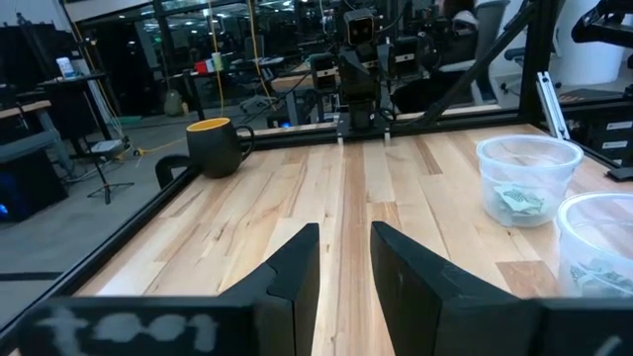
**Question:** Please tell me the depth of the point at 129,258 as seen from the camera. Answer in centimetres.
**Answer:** ~43.8 centimetres.

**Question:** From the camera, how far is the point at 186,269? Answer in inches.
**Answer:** ~15.7 inches.

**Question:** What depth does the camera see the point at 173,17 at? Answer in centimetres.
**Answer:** ~387.4 centimetres.

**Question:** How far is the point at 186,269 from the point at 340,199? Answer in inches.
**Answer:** ~9.5 inches.

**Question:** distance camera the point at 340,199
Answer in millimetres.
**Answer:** ~508 millimetres.

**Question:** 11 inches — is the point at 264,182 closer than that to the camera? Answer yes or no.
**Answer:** No.

